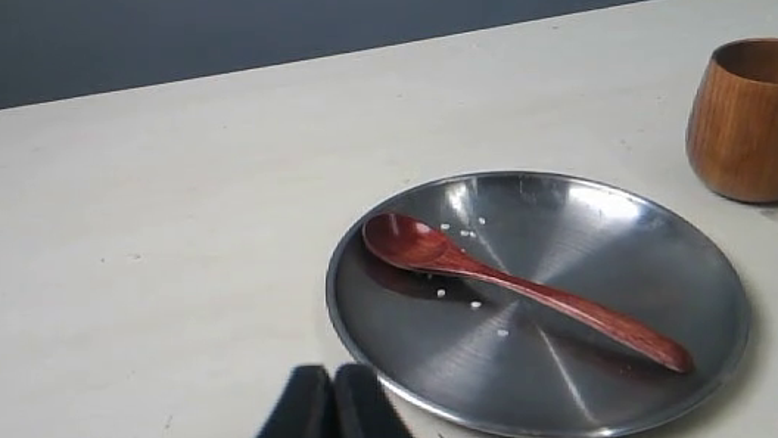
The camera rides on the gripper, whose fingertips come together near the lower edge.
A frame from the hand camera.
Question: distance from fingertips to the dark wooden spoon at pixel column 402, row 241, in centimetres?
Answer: 29.2 cm from the fingertips.

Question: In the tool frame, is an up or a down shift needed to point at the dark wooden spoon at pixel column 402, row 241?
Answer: You'd move down.

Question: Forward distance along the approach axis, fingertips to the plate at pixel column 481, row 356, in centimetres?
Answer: Estimated 20.0 cm.

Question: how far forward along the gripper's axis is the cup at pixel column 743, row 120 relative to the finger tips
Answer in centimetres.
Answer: Still 28.6 cm.

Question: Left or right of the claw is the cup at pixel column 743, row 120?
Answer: Going by the photo, right.

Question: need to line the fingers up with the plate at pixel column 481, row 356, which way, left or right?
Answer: Right, I think.

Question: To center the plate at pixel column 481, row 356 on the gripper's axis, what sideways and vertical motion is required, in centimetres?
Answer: The gripper should go 7.3 cm to the right and 10.6 cm down.

